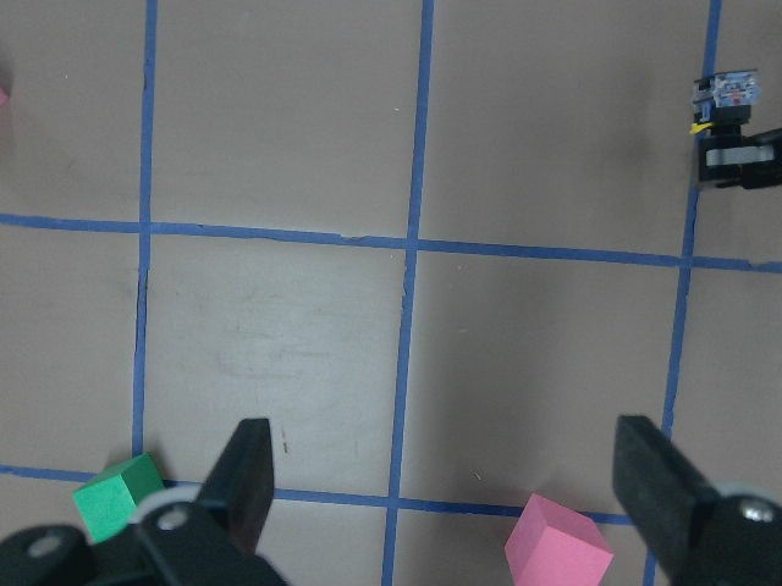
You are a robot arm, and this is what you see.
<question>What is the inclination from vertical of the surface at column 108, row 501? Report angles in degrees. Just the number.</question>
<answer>89</answer>
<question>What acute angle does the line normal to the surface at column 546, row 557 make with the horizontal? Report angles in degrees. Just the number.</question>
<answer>86</answer>
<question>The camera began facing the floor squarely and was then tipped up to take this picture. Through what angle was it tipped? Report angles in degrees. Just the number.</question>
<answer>6</answer>
